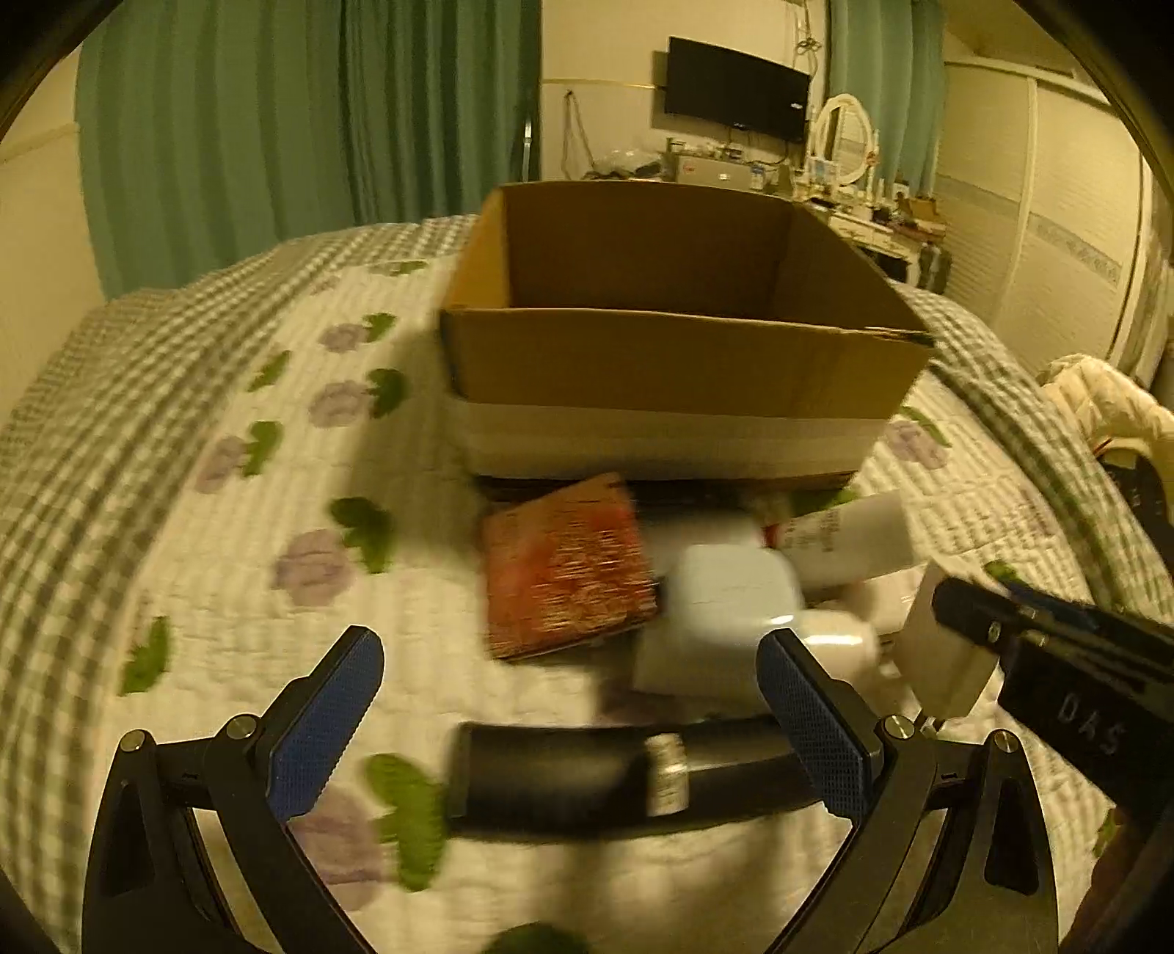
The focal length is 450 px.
Say the depth of the light blue case. I need it in metres. Tell me briefly.
Answer:
0.143 m from the camera.
Point to the red-brown packet.
Answer:
(x=565, y=565)
Does the photo show an open cardboard box? Return a boolean.
Answer:
True
Where in the image do you see a white tube, and how far from the camera (in metres)?
Answer:
(x=851, y=543), 0.160 m
